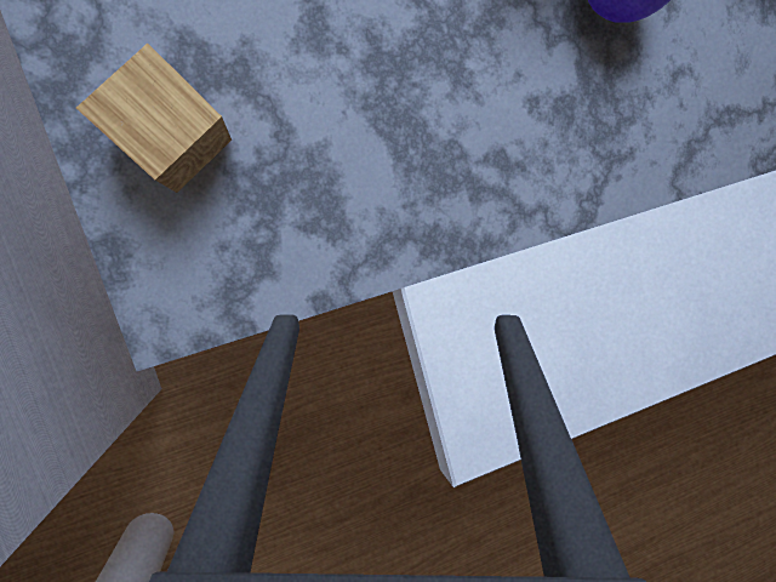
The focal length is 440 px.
The lateral offset of the cube from the gripper fingertips is eleven centimetres to the left.
For the fingers to line up with the surface at (594, 1), the hand should shift twelve centimetres to the right.
From the end effector fingertips to the surface at (194, 220) it is sixteen centimetres.
Lining my fingers up with the surface at (500, 68) takes a sideways move of six centimetres to the right.
Measured along the approach axis, the fingertips are short of the cube by ten centimetres.
